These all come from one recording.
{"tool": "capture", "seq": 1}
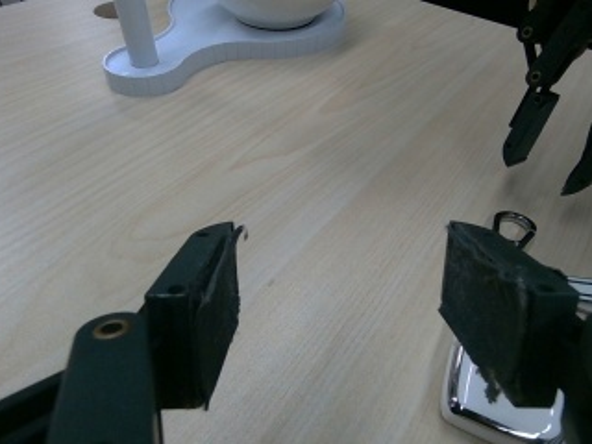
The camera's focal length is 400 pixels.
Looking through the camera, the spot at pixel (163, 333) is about 0.070 meters away.
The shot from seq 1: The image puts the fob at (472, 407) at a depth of 0.137 meters.
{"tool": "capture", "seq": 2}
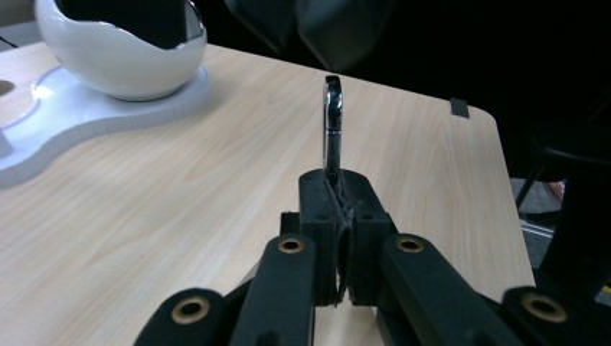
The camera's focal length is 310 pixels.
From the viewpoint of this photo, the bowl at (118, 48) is 0.243 meters away.
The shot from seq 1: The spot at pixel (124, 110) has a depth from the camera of 0.280 meters.
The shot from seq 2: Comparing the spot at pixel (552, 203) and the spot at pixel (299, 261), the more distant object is the spot at pixel (552, 203).
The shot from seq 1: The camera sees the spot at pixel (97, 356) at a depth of 0.062 meters.
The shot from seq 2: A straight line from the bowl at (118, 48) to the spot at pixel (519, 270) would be 0.335 meters long.
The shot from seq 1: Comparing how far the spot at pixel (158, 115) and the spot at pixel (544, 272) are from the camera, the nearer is the spot at pixel (544, 272).
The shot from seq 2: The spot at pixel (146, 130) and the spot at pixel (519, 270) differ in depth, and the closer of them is the spot at pixel (519, 270).
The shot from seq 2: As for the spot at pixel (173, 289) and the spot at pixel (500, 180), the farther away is the spot at pixel (500, 180).
